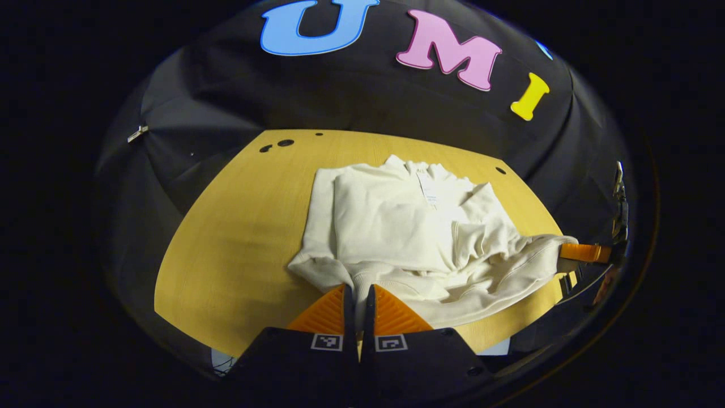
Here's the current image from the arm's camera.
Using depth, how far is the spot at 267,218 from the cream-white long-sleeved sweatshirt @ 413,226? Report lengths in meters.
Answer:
0.257
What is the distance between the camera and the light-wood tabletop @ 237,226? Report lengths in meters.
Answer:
0.276
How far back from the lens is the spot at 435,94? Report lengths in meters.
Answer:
0.437
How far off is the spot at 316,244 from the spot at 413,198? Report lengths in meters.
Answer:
0.234
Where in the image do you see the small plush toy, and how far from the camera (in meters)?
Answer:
no small plush toy in this image
